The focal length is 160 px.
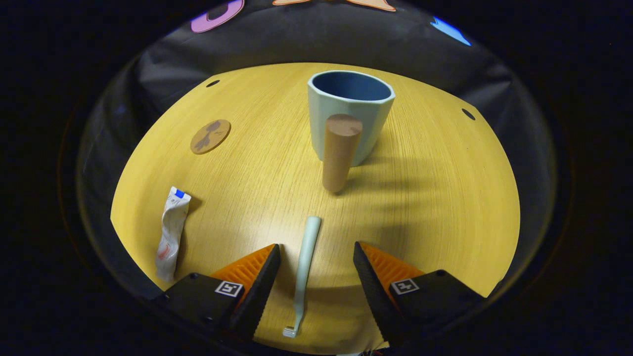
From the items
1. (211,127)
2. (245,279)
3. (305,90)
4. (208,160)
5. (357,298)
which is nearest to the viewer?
(245,279)

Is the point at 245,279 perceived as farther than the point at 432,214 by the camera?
No

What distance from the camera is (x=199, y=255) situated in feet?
0.428

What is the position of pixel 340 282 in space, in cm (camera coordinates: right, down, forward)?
(2.4, 11.1, 12.3)

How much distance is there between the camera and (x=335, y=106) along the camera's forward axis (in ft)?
0.338

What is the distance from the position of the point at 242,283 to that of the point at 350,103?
0.512 ft

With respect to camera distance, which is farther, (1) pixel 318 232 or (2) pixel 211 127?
(2) pixel 211 127

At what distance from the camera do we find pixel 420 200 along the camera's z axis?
0.159m

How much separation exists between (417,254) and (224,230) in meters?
0.217

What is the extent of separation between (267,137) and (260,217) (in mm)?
123

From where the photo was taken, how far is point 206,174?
0.592ft

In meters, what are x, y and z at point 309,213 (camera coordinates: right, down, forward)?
(-0.007, 0.036, 0.157)

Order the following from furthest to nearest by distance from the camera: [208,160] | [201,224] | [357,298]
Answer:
1. [208,160]
2. [201,224]
3. [357,298]

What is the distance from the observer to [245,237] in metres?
0.145

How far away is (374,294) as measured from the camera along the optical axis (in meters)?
0.071

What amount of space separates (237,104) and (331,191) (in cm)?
27.7

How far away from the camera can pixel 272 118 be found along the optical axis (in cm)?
22.2

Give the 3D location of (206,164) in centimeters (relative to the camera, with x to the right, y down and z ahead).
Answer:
(-16.0, -2.9, 18.8)

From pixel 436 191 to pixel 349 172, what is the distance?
0.123 metres

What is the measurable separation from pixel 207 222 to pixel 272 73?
431 millimetres

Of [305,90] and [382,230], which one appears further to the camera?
[305,90]

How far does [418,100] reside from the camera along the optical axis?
0.855 feet

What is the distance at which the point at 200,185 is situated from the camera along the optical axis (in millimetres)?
173
